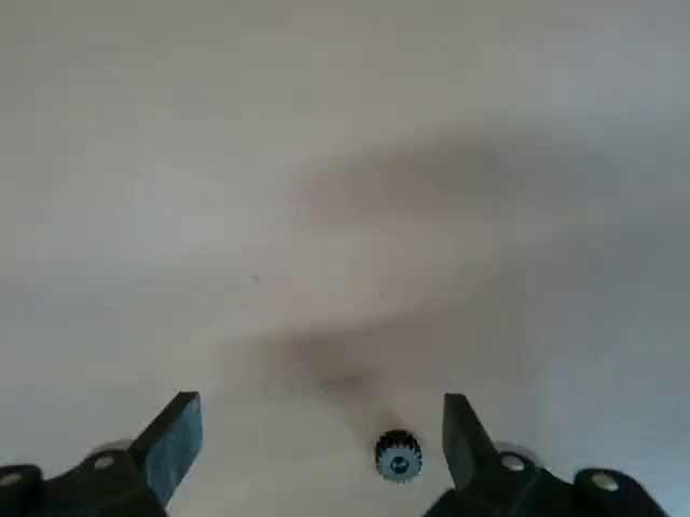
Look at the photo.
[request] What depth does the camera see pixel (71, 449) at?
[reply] 20.2 centimetres
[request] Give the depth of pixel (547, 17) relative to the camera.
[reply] 16.6 centimetres
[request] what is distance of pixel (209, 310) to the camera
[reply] 18.9 centimetres
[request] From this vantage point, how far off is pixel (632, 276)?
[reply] 18.1 centimetres
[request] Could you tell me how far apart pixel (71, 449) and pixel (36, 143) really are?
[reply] 14.4 centimetres
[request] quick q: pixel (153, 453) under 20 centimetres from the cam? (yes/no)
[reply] yes
